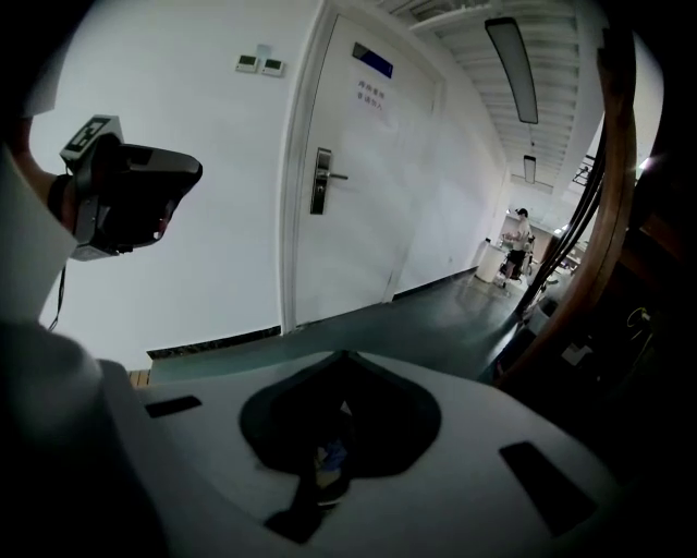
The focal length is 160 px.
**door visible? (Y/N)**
Y

